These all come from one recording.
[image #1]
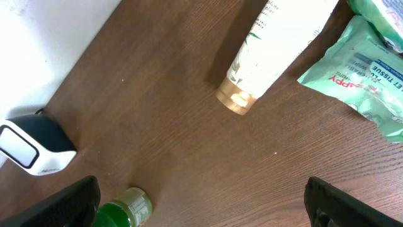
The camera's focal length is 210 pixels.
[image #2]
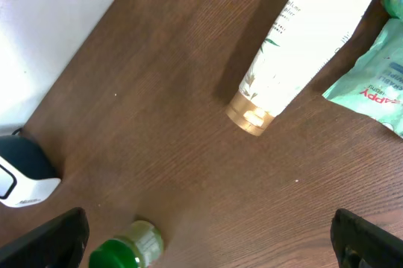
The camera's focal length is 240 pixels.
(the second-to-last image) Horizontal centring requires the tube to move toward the left.
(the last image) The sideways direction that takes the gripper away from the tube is left.
